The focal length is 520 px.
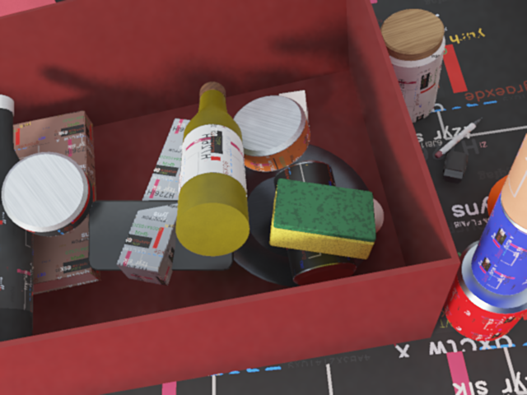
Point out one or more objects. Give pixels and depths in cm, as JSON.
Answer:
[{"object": "jar", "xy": [416, 57], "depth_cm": 59.3}, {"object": "can", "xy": [272, 132], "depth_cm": 54.3}]

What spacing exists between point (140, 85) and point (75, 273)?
29.0 cm

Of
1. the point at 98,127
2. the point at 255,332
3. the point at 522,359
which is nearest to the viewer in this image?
the point at 255,332

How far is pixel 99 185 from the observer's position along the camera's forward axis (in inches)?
29.19

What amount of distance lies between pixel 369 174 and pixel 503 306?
25.7cm

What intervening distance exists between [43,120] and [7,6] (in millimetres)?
1757

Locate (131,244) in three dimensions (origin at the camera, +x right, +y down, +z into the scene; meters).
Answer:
(-0.138, 0.049, 0.542)

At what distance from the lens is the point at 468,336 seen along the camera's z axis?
21.63 inches

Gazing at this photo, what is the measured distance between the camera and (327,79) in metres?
0.760

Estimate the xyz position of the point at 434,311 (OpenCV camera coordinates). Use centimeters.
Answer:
(15.7, 10.5, 47.8)

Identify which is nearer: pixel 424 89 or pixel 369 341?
pixel 369 341

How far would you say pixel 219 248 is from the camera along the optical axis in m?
0.440

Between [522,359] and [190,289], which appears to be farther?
[190,289]

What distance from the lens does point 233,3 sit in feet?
2.083

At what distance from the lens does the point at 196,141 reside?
480 millimetres

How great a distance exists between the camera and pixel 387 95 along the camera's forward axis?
50.3 cm

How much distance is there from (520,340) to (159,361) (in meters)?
0.374

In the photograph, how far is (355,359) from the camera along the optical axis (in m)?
0.569
